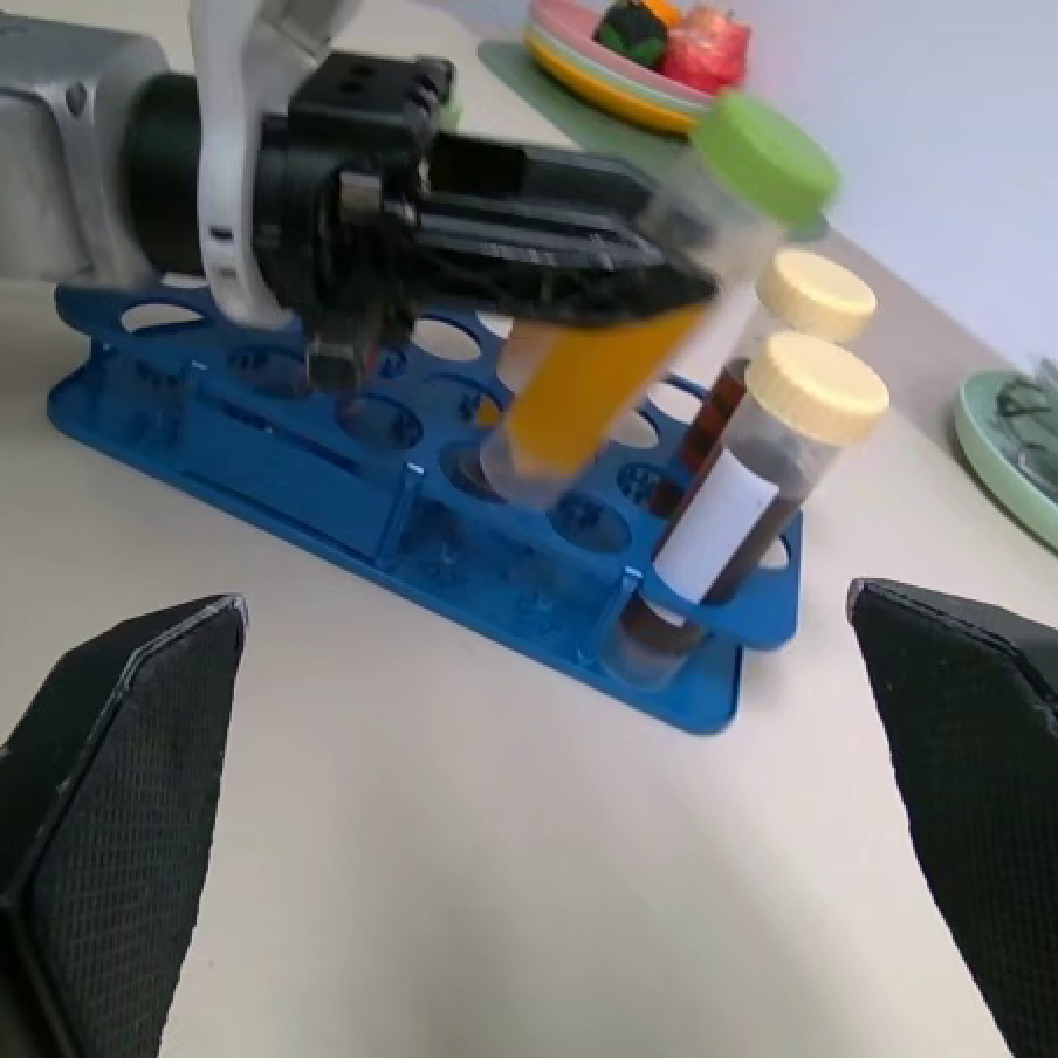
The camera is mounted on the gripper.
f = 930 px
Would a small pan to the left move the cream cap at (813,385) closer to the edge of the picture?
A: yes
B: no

A: yes

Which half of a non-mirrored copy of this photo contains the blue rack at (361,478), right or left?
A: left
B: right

A: left

